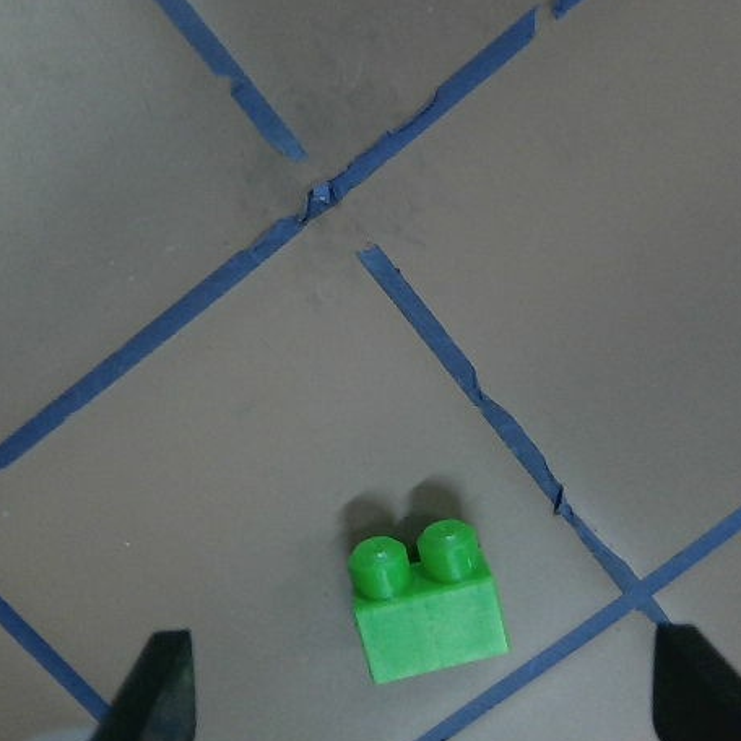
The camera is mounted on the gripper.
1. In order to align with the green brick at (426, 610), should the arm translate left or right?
Right.
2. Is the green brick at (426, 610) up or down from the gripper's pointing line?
Down.
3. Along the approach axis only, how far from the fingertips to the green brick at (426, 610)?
15.9 cm.
